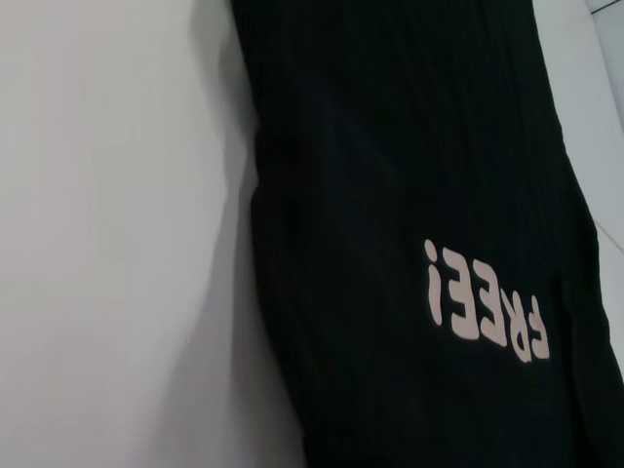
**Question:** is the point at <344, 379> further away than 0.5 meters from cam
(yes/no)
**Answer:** No

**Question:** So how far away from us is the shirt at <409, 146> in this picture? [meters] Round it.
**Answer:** 0.36

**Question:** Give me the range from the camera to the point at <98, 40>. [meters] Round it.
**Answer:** 0.20

